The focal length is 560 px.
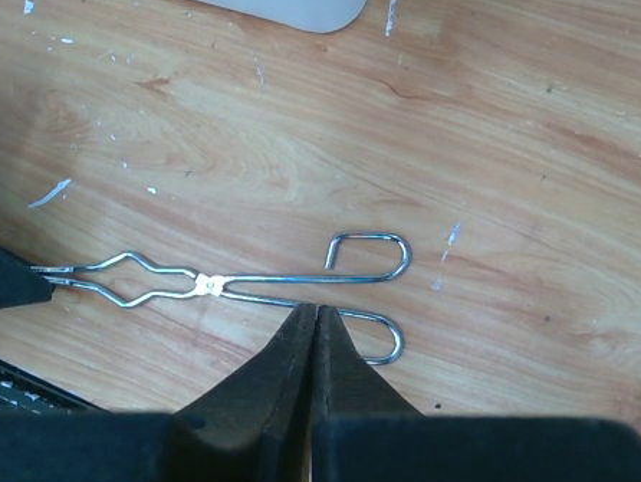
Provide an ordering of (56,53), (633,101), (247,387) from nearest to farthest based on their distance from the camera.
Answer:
(247,387), (633,101), (56,53)

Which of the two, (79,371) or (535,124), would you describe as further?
(79,371)

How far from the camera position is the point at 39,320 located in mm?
365

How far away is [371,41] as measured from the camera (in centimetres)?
35.1

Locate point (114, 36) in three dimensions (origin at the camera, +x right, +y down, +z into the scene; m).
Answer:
(-0.139, -0.138, 0.381)

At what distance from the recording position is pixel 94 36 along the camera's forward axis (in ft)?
1.259

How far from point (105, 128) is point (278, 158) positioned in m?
0.120

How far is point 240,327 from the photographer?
342 millimetres

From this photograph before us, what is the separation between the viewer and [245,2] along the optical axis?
0.339 m

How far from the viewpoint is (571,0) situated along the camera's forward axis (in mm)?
333

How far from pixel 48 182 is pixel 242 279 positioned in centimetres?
15.0

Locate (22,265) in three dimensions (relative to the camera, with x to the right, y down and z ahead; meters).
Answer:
(-0.171, 0.014, 0.324)

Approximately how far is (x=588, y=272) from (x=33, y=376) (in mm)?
347

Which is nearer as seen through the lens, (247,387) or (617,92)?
(247,387)

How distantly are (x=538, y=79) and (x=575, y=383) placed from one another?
17.8 centimetres

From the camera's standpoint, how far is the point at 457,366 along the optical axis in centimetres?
31.7

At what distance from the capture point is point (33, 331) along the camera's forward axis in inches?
14.34

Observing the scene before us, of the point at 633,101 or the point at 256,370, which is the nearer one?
the point at 256,370

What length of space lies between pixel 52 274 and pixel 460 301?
259mm

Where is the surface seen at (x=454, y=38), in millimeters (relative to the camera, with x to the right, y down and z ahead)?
(83, -125, 342)

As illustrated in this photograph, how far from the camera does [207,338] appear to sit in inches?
13.55

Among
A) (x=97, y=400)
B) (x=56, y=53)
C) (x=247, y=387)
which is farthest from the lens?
(x=56, y=53)

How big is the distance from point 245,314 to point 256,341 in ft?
0.059
